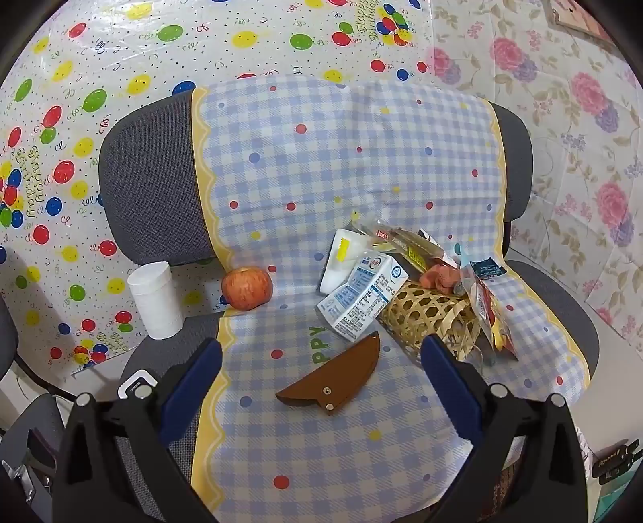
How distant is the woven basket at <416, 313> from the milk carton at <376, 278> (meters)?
0.060 m
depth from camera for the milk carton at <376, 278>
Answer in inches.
10.8 in
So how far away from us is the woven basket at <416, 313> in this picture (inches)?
10.1 in
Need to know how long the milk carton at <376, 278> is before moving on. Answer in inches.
4.1 in
